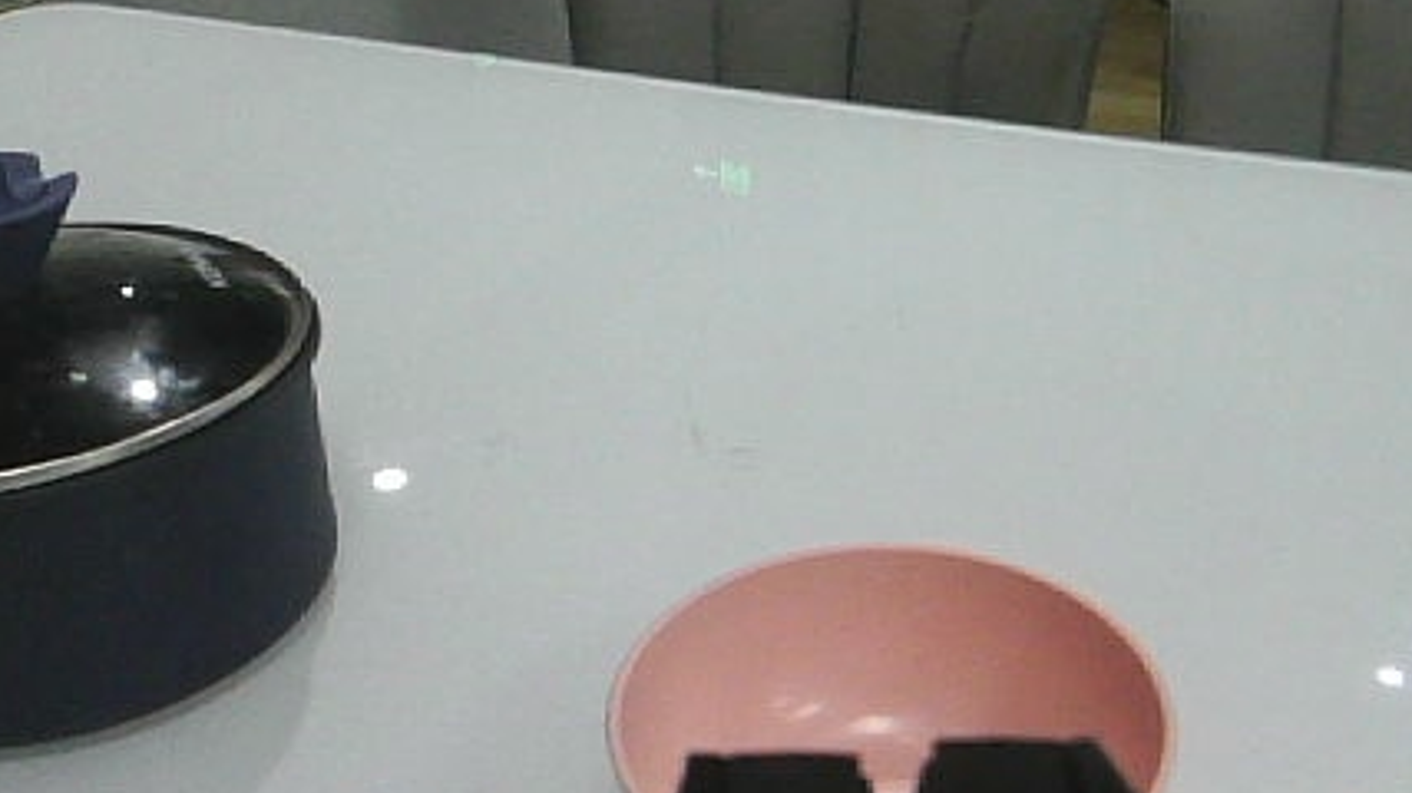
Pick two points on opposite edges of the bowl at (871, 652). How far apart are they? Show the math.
Physical size: about 13.3 cm
Edge pixels: (610, 702), (1165, 702)
Apparent size = 1165 - 610 = 555 px
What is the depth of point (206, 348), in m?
0.47
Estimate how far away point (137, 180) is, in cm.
83.2
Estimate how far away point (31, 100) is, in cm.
93.3
